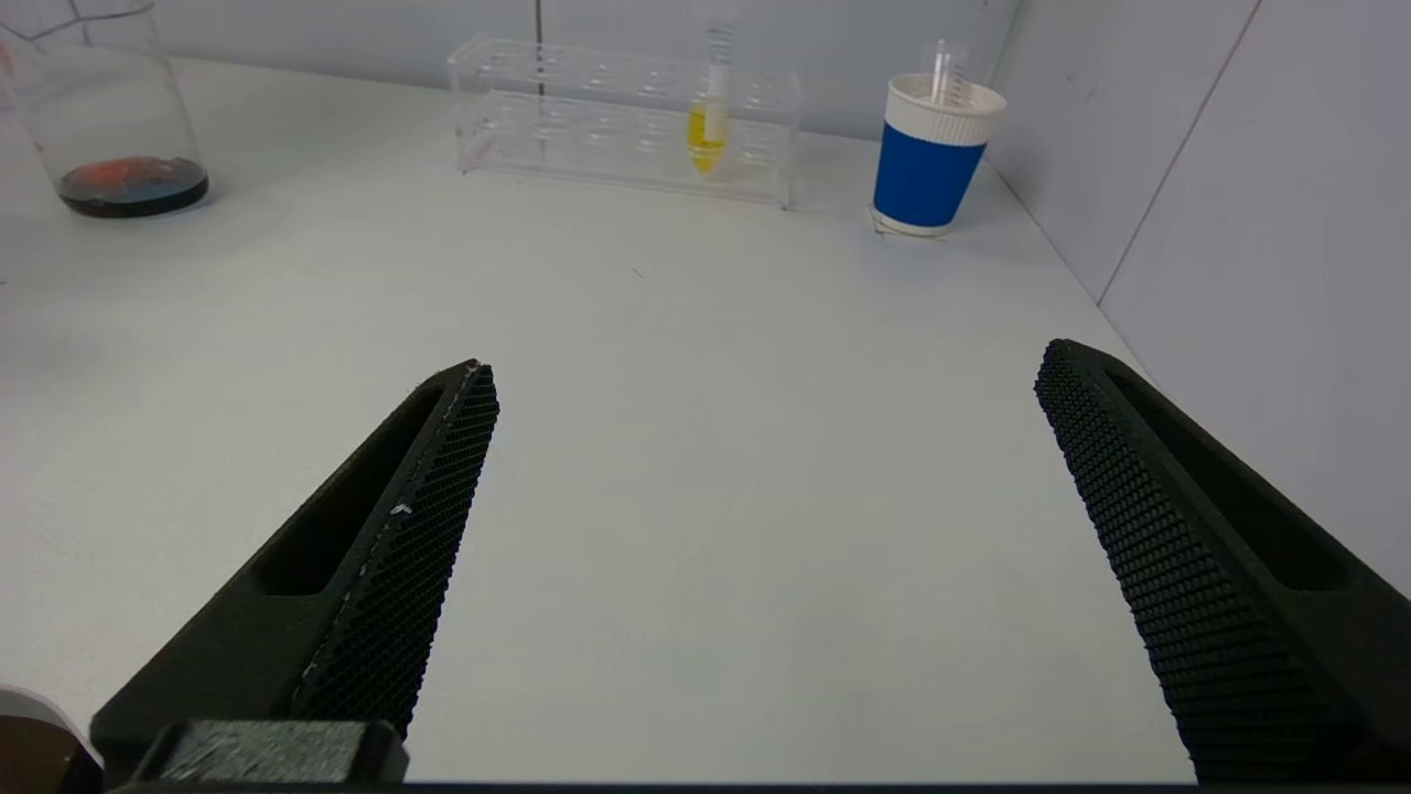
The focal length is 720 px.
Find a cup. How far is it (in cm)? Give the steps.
Position in the image: (938, 133)
Opposite edges: (926, 235), (946, 102)
Span in pixels = sqrt((946 - 926)**2 + (235 - 102)**2) = 134 px
True span ~ 9.0 cm
Depth = focal length * true span / span in pixels = 720 * 9.0 / 134 = 48.4 cm
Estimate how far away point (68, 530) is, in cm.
24.4
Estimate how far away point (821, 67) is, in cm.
63.7
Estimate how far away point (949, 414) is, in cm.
35.2
